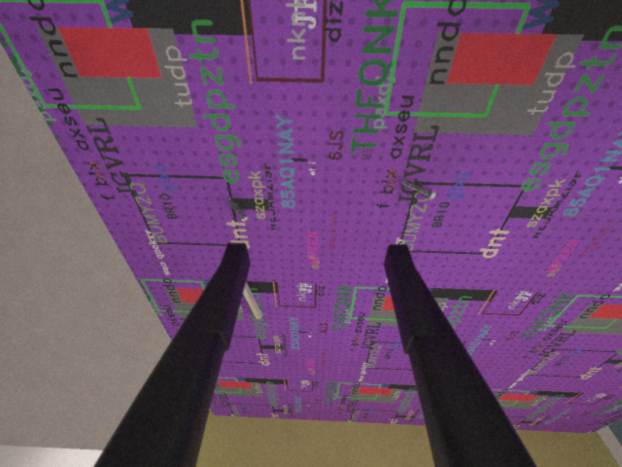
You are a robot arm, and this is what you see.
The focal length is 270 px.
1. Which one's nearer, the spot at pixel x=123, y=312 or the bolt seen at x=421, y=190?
the bolt seen at x=421, y=190
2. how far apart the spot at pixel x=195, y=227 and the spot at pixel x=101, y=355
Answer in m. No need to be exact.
~2.43 meters
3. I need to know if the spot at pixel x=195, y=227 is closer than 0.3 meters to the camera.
yes
